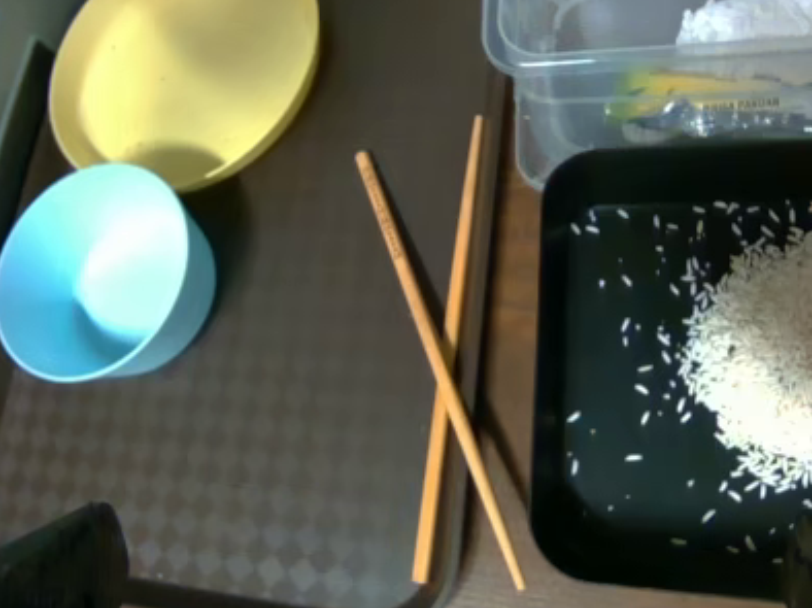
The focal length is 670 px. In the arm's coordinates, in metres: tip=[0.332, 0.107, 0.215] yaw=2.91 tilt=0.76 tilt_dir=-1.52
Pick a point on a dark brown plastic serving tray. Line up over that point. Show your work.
Dark brown plastic serving tray: pixel (619, 510)
Going straight down, the gripper lands at: (568, 540)
Error right in the image ≈ 0.023 m
Error up in the image ≈ 0.013 m
Image right, in the arm's axes = (cos(yaw), sin(yaw)) = (cos(2.91), sin(2.91)) = (-0.973, 0.230)
Image up, in the arm's axes = (-sin(yaw), cos(yaw)) = (-0.230, -0.973)
Move = error right × image right + error up × image up = 0.023 × (-0.973, 0.230) + 0.013 × (-0.230, -0.973) = (-0.025, -0.007) m
Target = tip + move = (0.332, 0.107) + (-0.025, -0.007) = (0.307, 0.100) m
Distance to move = √((-0.025)² + (-0.007)²) = 0.026 m
Already lined up (within 0.02 m)? 0.026 ≥ 0.02, so no
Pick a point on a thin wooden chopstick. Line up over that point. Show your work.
Thin wooden chopstick: pixel (431, 339)
Going straight down, the gripper lands at: (568, 540)
Error right in the image ≈ -0.062 m
Error up in the image ≈ 0.093 m
Image right, in the arm's axes = (cos(yaw), sin(yaw)) = (cos(2.91), sin(2.91)) = (-0.973, 0.230)
Image up, in the arm's axes = (-sin(yaw), cos(yaw)) = (-0.230, -0.973)
Move = error right × image right + error up × image up = -0.062 × (-0.973, 0.230) + 0.093 × (-0.230, -0.973) = (0.039, -0.105) m
Target = tip + move = (0.332, 0.107) + (0.039, -0.105) = (0.371, 0.002) m
Distance to move = √(0.039² + (-0.105)²) = 0.112 m
Already lined up (within 0.02 m)? 0.112 ≥ 0.02, so no
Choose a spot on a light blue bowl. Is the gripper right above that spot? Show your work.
Light blue bowl: pixel (106, 275)
Going straight down, the gripper lands at: (568, 540)
Error right in the image ≈ -0.264 m
Error up in the image ≈ 0.144 m
Image right, in the arm's axes = (cos(yaw), sin(yaw)) = (cos(2.91), sin(2.91)) = (-0.973, 0.230)
Image up, in the arm's axes = (-sin(yaw), cos(yaw)) = (-0.230, -0.973)
Move = error right × image right + error up × image up = -0.264 × (-0.973, 0.230) + 0.144 × (-0.230, -0.973) = (0.224, -0.201) m
Target = tip + move = (0.332, 0.107) + (0.224, -0.201) = (0.556, -0.094) m
Distance to move = √(0.224² + (-0.201)²) = 0.301 m
Lined up (within 0.02 m)? 0.301 ≥ 0.02, so no
